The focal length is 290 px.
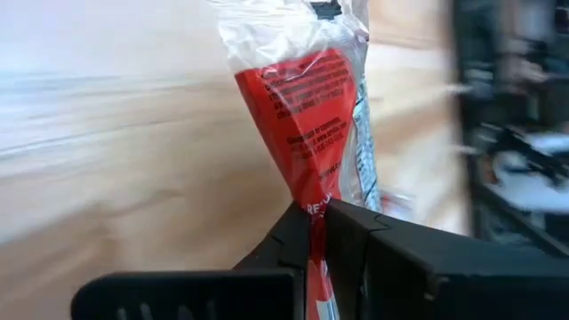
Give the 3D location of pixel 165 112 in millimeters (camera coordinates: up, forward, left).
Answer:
(24, 134, 57)

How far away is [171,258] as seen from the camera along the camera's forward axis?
13.1cm

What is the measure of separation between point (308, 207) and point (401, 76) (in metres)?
0.271

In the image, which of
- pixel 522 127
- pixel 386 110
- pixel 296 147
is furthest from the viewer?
pixel 522 127

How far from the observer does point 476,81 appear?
0.496 m

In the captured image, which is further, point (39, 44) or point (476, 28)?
point (476, 28)

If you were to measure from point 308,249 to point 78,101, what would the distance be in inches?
3.99

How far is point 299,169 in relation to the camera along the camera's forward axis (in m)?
0.093

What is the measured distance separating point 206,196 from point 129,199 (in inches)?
1.49

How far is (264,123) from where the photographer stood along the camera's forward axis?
92 millimetres

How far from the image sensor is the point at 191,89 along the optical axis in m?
0.146

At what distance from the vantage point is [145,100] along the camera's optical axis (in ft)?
0.416

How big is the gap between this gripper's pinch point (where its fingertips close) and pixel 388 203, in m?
0.202

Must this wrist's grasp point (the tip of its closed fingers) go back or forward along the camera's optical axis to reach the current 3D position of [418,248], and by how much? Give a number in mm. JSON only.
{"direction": "back", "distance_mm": 57}

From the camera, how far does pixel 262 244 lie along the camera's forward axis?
0.071 metres

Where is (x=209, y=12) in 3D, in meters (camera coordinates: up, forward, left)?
(0.083, 0.158, 0.043)

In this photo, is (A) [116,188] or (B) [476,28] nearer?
(A) [116,188]

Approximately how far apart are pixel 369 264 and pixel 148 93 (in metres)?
0.116

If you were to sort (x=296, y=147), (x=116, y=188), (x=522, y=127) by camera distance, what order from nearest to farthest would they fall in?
(x=296, y=147), (x=116, y=188), (x=522, y=127)

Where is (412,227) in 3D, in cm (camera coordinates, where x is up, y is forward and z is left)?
(-1.5, 6.6, -2.9)

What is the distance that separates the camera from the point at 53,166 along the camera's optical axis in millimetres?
100

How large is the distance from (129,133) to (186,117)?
2.9cm

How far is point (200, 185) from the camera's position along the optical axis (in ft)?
0.478

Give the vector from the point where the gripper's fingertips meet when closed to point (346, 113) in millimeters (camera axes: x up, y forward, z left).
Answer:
(38, -3, -12)

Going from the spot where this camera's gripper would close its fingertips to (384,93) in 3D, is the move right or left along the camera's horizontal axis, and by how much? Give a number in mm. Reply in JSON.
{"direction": "right", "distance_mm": 86}

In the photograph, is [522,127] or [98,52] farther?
[522,127]
